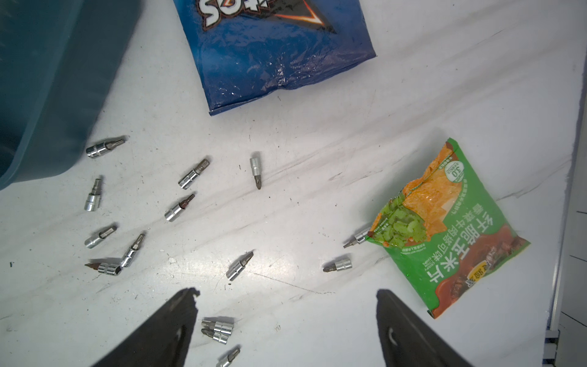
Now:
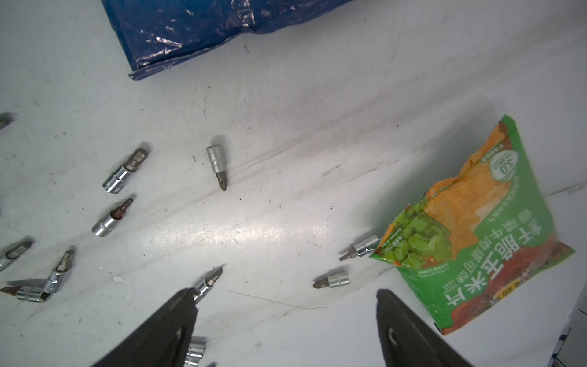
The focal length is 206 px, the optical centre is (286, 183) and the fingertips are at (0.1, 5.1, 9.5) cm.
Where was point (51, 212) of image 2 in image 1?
[136, 204]
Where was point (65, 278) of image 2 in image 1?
[135, 256]
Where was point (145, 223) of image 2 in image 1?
[200, 213]
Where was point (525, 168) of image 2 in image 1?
[471, 174]
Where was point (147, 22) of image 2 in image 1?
[224, 83]
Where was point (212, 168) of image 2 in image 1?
[252, 173]
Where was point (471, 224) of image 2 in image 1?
[439, 215]
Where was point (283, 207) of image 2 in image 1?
[300, 203]
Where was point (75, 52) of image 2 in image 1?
[175, 100]
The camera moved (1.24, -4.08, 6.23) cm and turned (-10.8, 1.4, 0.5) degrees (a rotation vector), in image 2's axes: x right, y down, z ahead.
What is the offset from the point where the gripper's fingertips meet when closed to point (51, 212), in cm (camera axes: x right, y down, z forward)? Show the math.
Same point in image 1: (136, 204)
Lens distortion: small
Corrected for the turn = (136, 204) rotated by (10.8, -1.4, -0.5) degrees = (128, 166)
Disparity in x = 128 − 51 = 77 px
Pixels from centre = 128 − 286 = -158 px
Depth = (focal length × move right − pixels from centre × move ahead) ÷ disparity = (206 × 1.24 − (-158) × 6.23) ÷ 77 = (255.44 − (-984.34)) ÷ 77 = 1239.78 ÷ 77 = 16.1 cm
Right of the camera ≈ -18.5 cm
Down from the camera ≈ 2.1 cm
From the fingertips = (right, down, depth) − fingertips = (-18.5, 2.1, 16.1) − (0.1, 5.1, 9.5) = (-18.6, -3.0, 6.6) cm
Between the fingers? no
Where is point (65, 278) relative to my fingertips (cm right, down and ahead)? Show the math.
Same point in image 1: (135, 256)
Lens distortion: small
Corrected for the turn = (135, 256) rotated by (10.8, -1.4, -0.5) degrees = (135, 217)
Disparity in x = 135 − 65 = 70 px
Pixels from centre = 135 − 286 = -151 px
Depth = (focal length × move right − pixels from centre × move ahead) ÷ disparity = (206 × 1.24 − (-151) × 6.23) ÷ 70 = (255.44 − (-940.73)) ÷ 70 = 1196.17 ÷ 70 = 17.1 cm
Right of the camera ≈ -18.5 cm
Down from the camera ≈ 7.4 cm
From the fingertips = (right, down, depth) − fingertips = (-18.5, 7.4, 17.1) − (0.1, 5.1, 9.5) = (-18.6, 2.3, 7.6) cm
Between the fingers? no
